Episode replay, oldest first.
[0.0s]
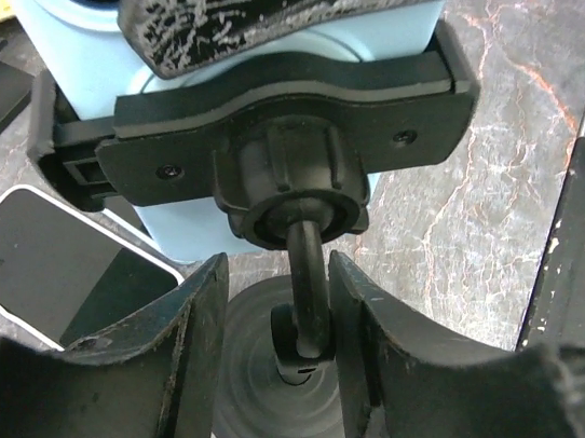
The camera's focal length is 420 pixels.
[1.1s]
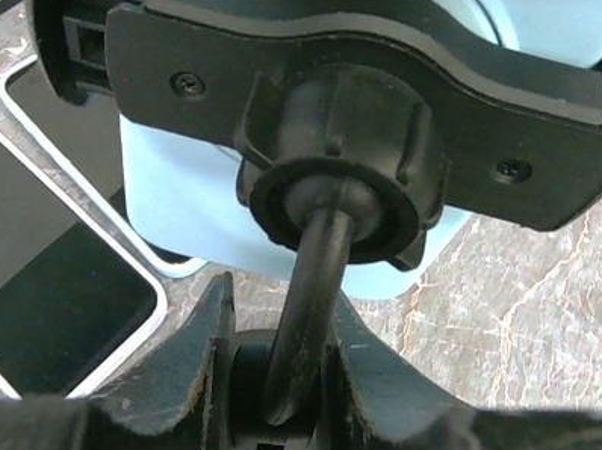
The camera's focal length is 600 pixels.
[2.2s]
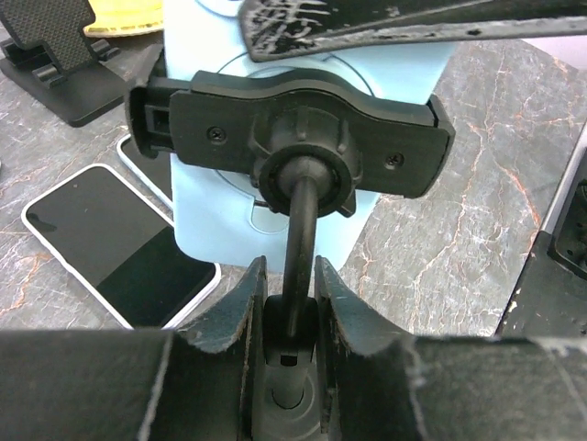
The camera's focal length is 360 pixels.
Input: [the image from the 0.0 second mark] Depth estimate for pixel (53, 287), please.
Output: 26.1 centimetres
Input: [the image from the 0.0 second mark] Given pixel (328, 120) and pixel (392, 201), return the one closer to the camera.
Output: Pixel (328, 120)
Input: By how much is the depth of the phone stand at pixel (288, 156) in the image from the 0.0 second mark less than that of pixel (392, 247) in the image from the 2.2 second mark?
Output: 24.0 centimetres
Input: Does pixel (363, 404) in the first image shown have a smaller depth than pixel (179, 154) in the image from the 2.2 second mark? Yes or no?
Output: Yes
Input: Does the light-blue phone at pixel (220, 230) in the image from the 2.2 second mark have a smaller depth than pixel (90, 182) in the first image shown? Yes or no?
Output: No
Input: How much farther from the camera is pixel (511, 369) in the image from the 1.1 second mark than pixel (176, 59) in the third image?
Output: 18.2 centimetres
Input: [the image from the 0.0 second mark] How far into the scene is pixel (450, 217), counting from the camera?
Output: 29.5 centimetres
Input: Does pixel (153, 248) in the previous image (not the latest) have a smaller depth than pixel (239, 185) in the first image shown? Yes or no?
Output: No
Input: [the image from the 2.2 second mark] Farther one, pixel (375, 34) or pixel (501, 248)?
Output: Pixel (501, 248)
